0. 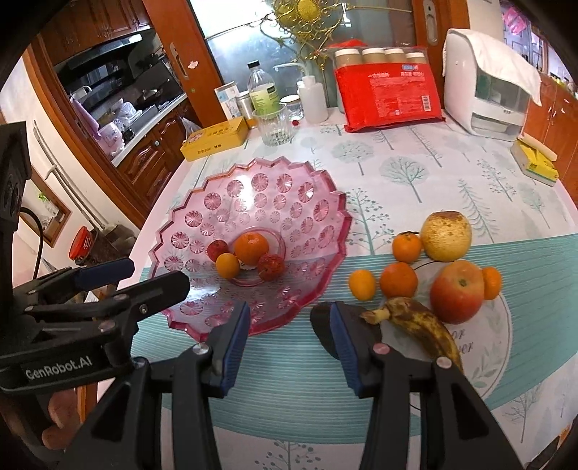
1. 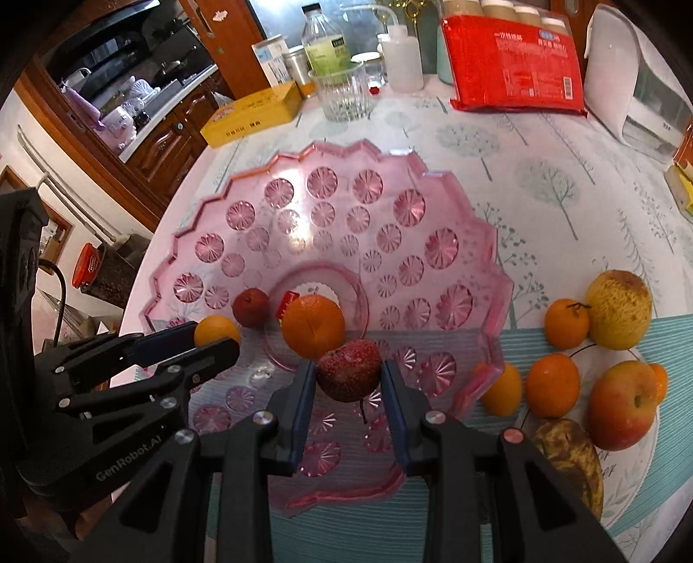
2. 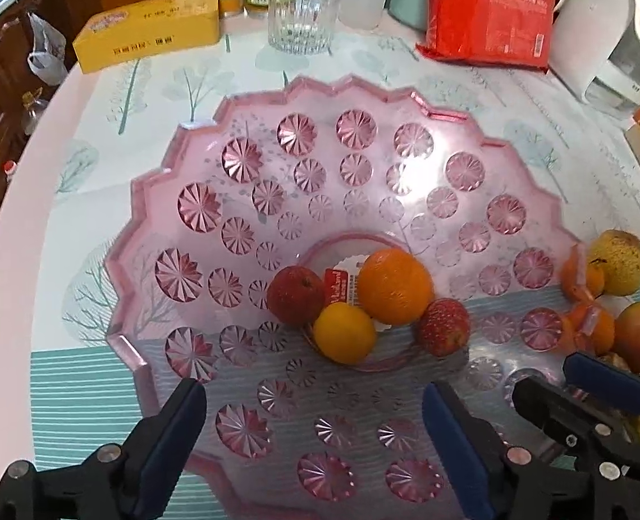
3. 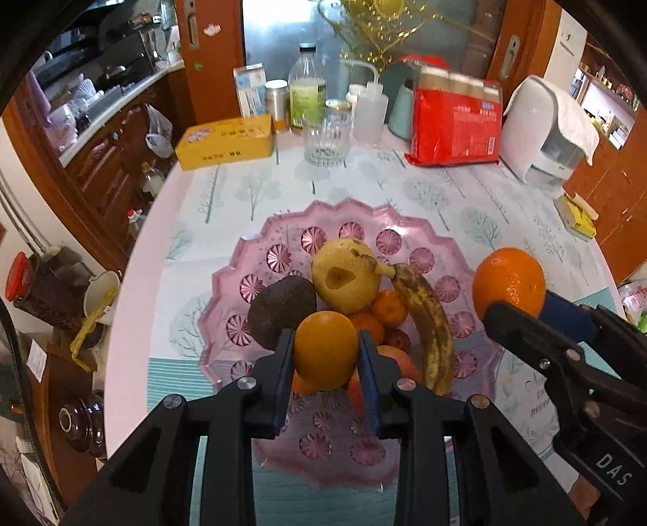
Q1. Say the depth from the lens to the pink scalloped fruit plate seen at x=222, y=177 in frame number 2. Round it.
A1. 20 cm

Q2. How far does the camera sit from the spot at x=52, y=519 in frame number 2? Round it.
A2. 5 cm

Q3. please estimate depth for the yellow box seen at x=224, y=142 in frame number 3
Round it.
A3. 37 cm

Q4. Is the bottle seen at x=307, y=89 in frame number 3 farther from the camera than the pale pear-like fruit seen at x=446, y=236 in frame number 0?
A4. yes

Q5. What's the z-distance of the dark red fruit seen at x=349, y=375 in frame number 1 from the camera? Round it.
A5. 11 cm

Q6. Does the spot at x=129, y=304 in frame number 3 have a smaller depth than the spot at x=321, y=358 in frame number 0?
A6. no

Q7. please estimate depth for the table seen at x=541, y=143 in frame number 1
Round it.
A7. 25 cm

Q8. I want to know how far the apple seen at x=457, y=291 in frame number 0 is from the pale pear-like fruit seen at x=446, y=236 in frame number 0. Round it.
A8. 7 cm

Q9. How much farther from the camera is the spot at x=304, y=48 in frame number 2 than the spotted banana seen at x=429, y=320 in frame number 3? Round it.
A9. 13 cm

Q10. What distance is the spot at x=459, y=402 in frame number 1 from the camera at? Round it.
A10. 11 cm

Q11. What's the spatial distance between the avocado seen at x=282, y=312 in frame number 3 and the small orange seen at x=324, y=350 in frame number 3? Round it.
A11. 10 cm

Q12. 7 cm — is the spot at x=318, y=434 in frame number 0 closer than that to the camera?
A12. no

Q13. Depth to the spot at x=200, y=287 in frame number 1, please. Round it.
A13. 22 cm

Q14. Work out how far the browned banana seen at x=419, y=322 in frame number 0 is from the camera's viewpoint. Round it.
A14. 18 cm

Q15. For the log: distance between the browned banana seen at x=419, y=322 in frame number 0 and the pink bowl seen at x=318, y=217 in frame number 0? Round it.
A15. 17 cm

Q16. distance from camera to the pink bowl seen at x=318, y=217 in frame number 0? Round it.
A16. 28 cm

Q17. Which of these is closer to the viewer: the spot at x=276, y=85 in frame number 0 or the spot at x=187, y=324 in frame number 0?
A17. the spot at x=187, y=324 in frame number 0

